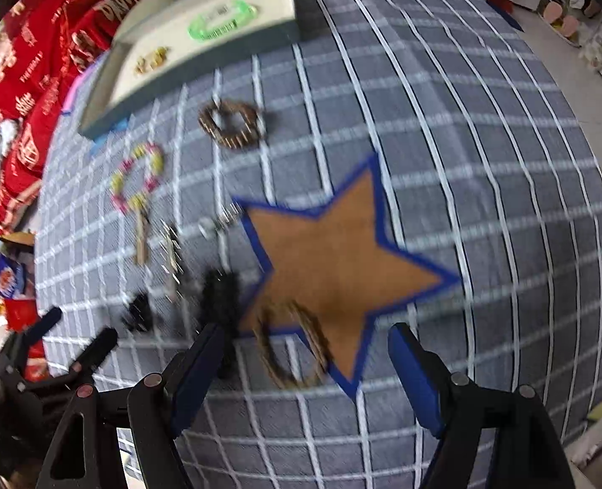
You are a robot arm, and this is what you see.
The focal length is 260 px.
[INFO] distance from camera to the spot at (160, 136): 20.9 centimeters
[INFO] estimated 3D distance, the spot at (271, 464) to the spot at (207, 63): 35.7 centimeters
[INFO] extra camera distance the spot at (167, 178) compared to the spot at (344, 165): 3.3 centimeters
